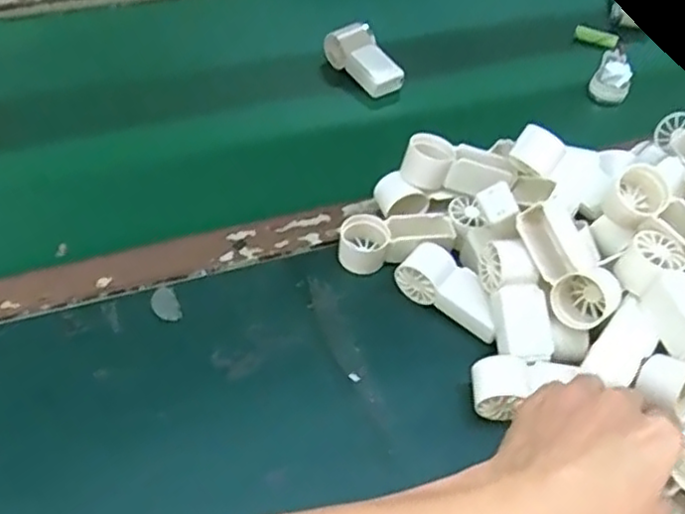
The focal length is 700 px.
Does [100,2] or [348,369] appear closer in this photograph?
[348,369]

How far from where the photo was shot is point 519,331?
50.9cm

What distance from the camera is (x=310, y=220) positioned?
61.3cm

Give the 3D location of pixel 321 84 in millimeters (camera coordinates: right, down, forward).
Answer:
(-24, -190, 771)

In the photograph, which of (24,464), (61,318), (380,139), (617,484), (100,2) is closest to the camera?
(617,484)

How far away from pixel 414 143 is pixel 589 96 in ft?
0.977

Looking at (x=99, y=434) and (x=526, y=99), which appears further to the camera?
(x=526, y=99)

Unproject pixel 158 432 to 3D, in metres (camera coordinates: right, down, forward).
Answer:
(-0.130, 0.124, 0.493)

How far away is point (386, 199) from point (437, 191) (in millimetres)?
44

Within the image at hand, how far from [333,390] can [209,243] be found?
0.171m

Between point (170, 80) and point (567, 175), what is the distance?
42.4 cm

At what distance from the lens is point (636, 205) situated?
54.2 centimetres

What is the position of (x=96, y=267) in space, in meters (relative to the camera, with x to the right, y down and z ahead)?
(-0.200, 0.008, 0.567)

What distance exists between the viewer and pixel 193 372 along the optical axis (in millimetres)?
515

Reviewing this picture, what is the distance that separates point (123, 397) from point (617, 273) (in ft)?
1.213

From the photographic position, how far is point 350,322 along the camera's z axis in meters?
0.553

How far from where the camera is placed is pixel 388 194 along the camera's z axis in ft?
1.979

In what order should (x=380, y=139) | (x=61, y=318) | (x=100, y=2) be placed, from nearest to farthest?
(x=61, y=318) < (x=380, y=139) < (x=100, y=2)

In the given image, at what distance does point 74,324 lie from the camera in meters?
0.535

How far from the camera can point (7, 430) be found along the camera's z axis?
48.6 cm

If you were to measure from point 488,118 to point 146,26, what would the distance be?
0.422m

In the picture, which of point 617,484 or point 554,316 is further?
point 554,316

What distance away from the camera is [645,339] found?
48.5 cm
